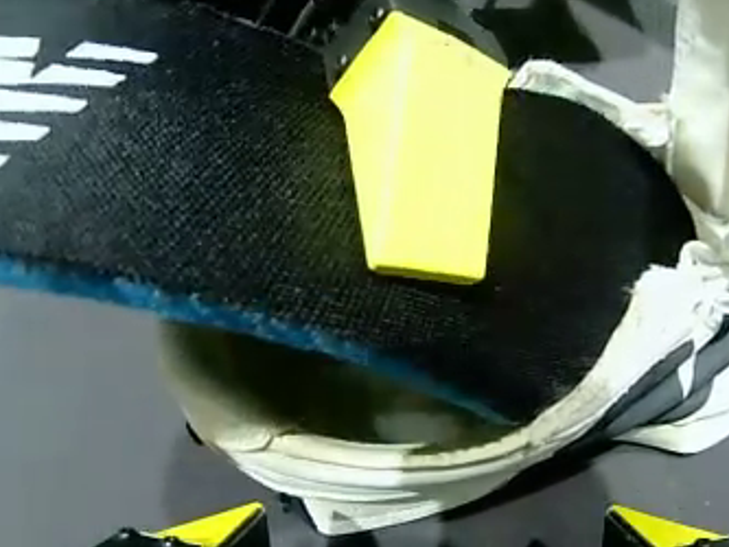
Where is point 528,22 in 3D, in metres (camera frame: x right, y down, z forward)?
(0.125, -0.219, 0.336)

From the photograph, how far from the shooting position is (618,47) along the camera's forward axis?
30.1cm

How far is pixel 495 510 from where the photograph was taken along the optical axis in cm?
15.6

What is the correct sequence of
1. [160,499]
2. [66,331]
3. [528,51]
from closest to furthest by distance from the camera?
[160,499] → [66,331] → [528,51]

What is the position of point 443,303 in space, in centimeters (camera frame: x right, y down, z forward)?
(1.2, 0.5, 7.1)

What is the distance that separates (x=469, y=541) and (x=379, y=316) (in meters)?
0.134

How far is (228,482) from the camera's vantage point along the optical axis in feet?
0.612

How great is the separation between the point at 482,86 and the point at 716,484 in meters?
0.183

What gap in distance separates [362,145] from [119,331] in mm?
235

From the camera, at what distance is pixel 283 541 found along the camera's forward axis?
16.8 cm

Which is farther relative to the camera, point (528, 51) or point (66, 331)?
point (528, 51)

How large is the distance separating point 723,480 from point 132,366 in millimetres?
297

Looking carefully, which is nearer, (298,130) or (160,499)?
(298,130)

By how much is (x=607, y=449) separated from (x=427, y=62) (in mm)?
163

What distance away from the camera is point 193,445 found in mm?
200

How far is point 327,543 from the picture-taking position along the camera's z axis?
16.4 cm

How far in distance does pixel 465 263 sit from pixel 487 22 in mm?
358

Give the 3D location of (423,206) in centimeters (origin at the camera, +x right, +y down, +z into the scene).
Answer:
(0.8, -1.0, 6.6)

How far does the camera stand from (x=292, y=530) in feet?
0.556

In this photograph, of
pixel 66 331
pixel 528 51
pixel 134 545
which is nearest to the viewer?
pixel 134 545

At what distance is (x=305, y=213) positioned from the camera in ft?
0.216

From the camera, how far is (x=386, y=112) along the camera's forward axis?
6.7cm

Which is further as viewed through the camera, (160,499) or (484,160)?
(160,499)
